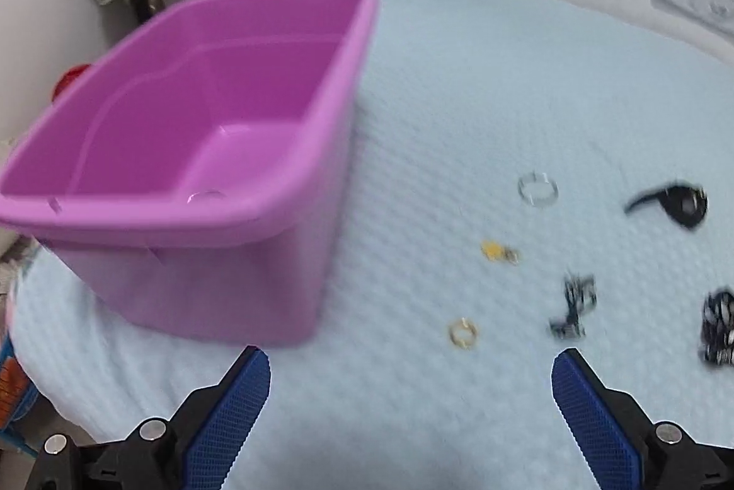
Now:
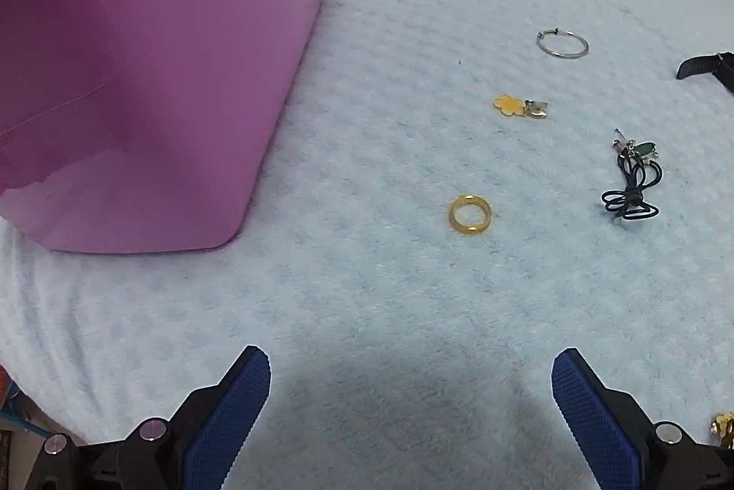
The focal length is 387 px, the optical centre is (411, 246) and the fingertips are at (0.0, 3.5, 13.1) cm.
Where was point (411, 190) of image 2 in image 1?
[425, 315]
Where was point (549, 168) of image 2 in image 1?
[515, 301]
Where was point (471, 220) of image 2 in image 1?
[463, 337]
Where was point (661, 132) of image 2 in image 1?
[602, 264]
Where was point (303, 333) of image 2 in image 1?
[362, 406]
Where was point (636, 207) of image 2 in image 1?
[572, 327]
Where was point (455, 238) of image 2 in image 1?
[453, 348]
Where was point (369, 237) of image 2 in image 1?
[400, 345]
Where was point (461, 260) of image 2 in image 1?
[456, 362]
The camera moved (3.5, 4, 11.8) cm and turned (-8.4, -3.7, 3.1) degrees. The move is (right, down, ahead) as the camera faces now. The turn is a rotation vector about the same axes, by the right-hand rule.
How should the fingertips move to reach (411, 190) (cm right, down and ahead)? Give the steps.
Same point in image 1: (425, 315)
Lens distortion: small
Without the rotation = (425, 315) rotated by (8.4, 3.7, -3.1) degrees = (452, 256)
Disparity in y = 256 - 190 = 66 px
Pixels from centre = 256 - 246 = 10 px
Depth = (focal length × move down - pixels from centre × move ahead) / disparity = (387 × 4 - 10 × 11.8) / 66 = (1548 - 118) / 66 = 1430 / 66 = 21.7 cm
Right of the camera = (x - centre x) × depth / focal length = (411 - 411) × 21.7 / 387 = 0.0 cm
Down from the camera = (y - centre y) × depth / focal length = (190 - 246) × 21.7 / 387 = -3.1 cm
Offset = (right, down, depth) - fingertips = (0.0, -3.1, 21.7) - (0.0, 3.5, 13.1) = (0.0, -6.6, 8.6) cm
Would the fingertips close on that exact spot? no
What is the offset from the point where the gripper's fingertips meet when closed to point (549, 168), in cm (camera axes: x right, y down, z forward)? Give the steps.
Same point in image 1: (515, 301)
Lens distortion: too large to triangulate
Depth by eye ≈ 21.6 cm
Right of the camera ≈ 8.1 cm
Down from the camera ≈ -4.6 cm
Offset = (right, down, depth) - fingertips = (8.1, -4.6, 21.6) - (0.0, 3.5, 13.1) = (8.1, -8.1, 8.5) cm
Would the fingertips close on that exact spot? no
